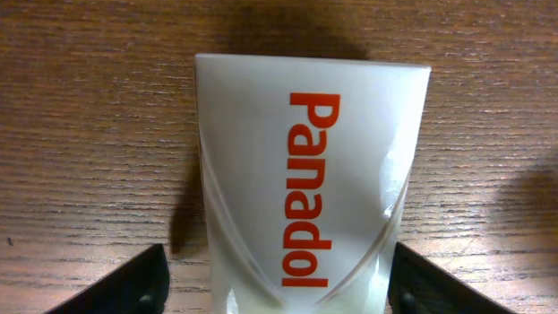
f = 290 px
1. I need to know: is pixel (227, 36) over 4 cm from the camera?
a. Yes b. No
a
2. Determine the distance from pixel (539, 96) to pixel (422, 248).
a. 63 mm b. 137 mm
a
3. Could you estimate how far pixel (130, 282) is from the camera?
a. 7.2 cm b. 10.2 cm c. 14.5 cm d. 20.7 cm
a
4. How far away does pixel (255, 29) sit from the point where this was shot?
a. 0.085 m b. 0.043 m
a
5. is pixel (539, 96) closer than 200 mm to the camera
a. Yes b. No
a
